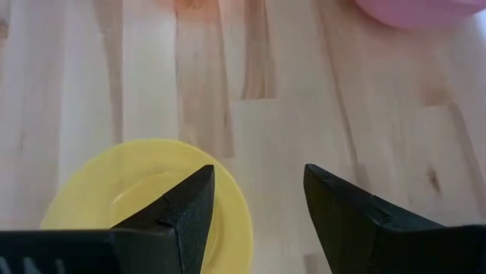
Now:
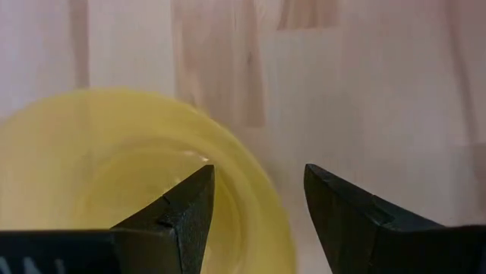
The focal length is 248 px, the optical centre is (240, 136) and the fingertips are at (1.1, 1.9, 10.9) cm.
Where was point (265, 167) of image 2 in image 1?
[239, 185]
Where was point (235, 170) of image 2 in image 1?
[218, 189]
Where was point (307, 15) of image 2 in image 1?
[259, 91]
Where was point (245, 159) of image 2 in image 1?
[226, 179]
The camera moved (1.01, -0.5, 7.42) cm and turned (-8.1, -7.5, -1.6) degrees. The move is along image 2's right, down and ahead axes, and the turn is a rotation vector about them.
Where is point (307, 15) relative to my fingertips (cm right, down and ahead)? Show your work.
Match in image 1: (259, 91)
Lens distortion: small
Corrected for the turn = (259, 91) rotated by (8.1, 7.5, 1.6) degrees = (295, 53)
Shift in y = 53 - 15 = 38 px
Pixels from centre = 53 - 136 = -83 px
Depth = (focal length * move down - pixels from centre * move ahead) / shift = (248 * (-0.5) - (-83) * 7.42) / 38 = (-124 - (-615.86)) / 38 = 491.86 / 38 = 12.9 cm
Right of the camera = (x - centre x) * depth / focal length = (307 - 240) * 12.9 / 248 = 3.5 cm
Down from the camera = (y - centre y) * depth / focal length = (15 - 136) * 12.9 / 248 = -6.3 cm
Offset = (right, down, depth) - fingertips = (3.5, -6.3, 12.9) - (1.1, 1.9, 10.9) = (2.4, -8.2, 2.0) cm
Between the fingers? no
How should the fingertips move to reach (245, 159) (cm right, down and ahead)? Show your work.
Match in image 1: (226, 179)
Lens distortion: small
Corrected for the turn = (226, 179) rotated by (8.1, 7.5, 1.6) degrees = (258, 144)
Shift in y = 144 - 159 = -15 px
Pixels from centre = 144 - 136 = 8 px
Depth = (focal length * move down - pixels from centre * move ahead) / shift = (248 * (-0.5) - 8 * 7.42) / (-15) = (-124 - 59.36) / (-15) = -183.36 / (-15) = 12.2 cm
Right of the camera = (x - centre x) * depth / focal length = (245 - 240) * 12.2 / 248 = 0.2 cm
Down from the camera = (y - centre y) * depth / focal length = (159 - 136) * 12.2 / 248 = 1.1 cm
Offset = (right, down, depth) - fingertips = (0.2, 1.1, 12.2) - (1.1, 1.9, 10.9) = (-0.9, -0.8, 1.3) cm
Between the fingers? maybe
